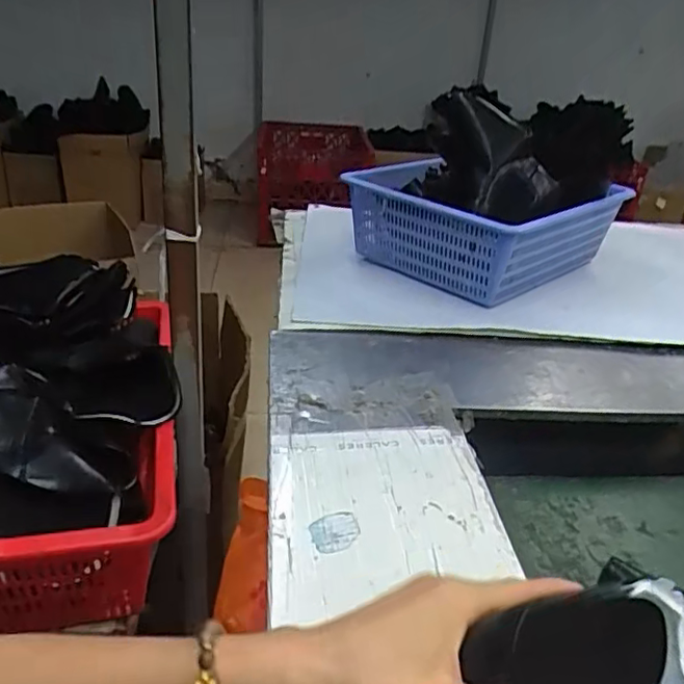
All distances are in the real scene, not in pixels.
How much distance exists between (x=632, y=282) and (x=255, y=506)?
0.800 meters

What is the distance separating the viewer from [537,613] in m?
0.309

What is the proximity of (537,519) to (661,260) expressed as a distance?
768 millimetres

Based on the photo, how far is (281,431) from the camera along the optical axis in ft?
2.468

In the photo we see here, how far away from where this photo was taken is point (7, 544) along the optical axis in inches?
20.23

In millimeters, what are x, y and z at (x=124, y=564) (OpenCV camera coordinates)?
(-202, 207, 584)

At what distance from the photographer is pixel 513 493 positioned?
747 millimetres

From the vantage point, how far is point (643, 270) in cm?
121.0

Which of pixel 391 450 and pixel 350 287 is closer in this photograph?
pixel 391 450

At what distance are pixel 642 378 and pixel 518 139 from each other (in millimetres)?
427

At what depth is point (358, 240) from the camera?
3.878 ft

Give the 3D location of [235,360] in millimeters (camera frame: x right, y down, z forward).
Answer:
(-290, 49, 1712)

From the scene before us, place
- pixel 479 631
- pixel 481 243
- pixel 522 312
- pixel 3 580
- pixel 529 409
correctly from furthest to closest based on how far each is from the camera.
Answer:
pixel 522 312
pixel 481 243
pixel 529 409
pixel 3 580
pixel 479 631

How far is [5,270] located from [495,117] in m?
0.748

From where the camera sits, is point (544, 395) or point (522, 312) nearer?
point (544, 395)

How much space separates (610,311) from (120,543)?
35.83 inches

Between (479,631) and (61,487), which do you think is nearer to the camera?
(479,631)

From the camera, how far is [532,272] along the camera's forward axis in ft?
3.555

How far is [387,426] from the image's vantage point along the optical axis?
0.769 meters

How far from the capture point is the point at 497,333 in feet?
3.282

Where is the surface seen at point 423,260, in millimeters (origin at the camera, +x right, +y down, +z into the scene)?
(138, -138, 1061)

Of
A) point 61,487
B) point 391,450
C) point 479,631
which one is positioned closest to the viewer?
point 479,631

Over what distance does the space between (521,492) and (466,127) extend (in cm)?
59.2
